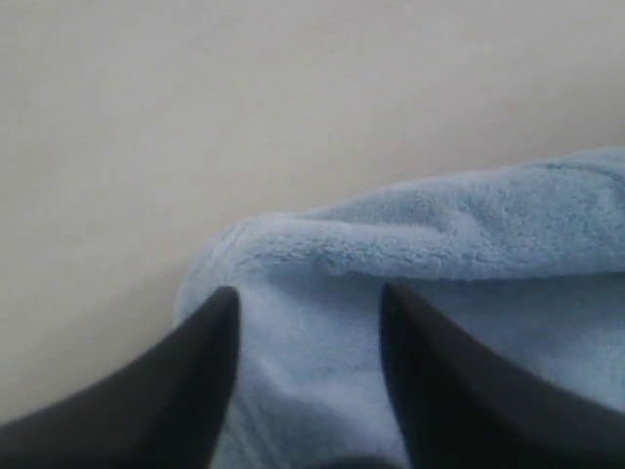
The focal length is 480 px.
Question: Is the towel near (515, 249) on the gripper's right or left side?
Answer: right

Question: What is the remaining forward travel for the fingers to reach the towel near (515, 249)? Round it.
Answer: 0.05 m

